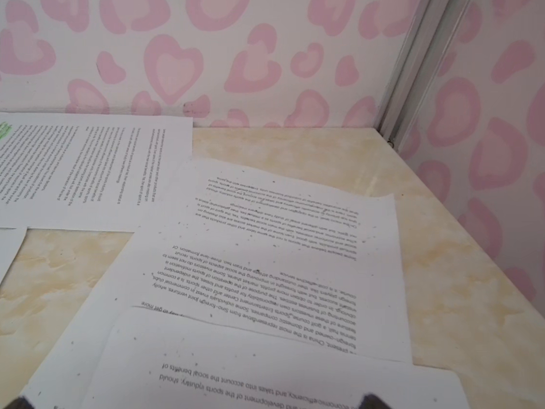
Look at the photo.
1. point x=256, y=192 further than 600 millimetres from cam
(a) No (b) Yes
(a)
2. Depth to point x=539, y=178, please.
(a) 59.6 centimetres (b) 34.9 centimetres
(b)
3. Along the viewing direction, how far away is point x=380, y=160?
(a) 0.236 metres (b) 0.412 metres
(b)
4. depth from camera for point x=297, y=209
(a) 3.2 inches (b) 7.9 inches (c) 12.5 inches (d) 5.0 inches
(c)
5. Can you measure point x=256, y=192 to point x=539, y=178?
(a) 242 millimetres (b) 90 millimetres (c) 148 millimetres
(a)
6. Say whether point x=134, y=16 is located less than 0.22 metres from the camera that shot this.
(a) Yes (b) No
(b)
